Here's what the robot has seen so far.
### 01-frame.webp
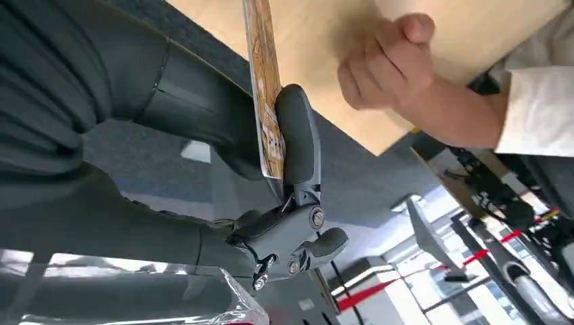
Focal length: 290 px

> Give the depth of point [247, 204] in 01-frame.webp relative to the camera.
Roughly 1108 mm from the viewpoint.
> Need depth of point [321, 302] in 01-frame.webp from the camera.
Estimated at 969 mm.
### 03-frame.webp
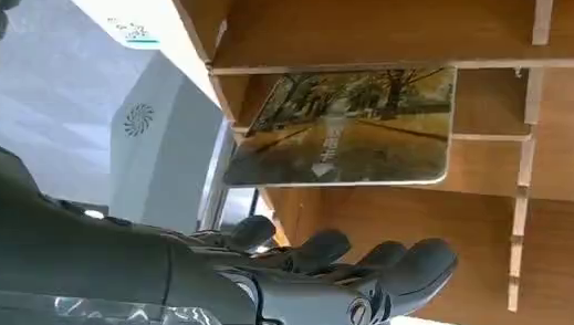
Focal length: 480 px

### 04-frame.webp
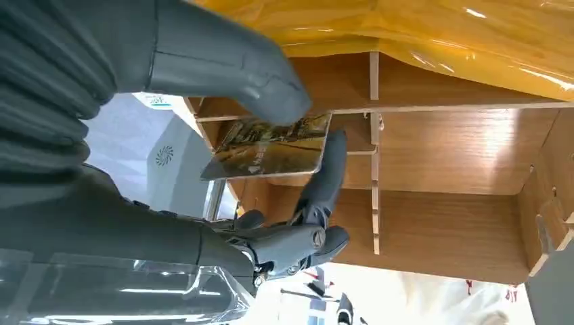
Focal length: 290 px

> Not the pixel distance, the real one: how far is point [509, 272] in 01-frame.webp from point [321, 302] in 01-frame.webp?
That's roughly 1033 mm.
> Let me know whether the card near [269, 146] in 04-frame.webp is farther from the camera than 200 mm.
Nope.
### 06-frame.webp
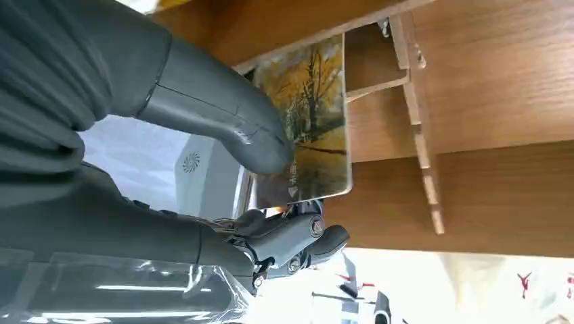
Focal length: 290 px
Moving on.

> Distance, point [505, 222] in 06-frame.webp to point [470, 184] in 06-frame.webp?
My estimate is 28 mm.
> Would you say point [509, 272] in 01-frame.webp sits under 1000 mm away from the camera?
Nope.
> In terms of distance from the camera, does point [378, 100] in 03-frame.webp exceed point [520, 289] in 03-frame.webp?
Nope.
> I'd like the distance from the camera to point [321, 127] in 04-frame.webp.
117 mm, roughly.
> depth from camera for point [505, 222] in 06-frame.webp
Close to 164 mm.
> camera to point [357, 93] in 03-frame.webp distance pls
113 mm or so.
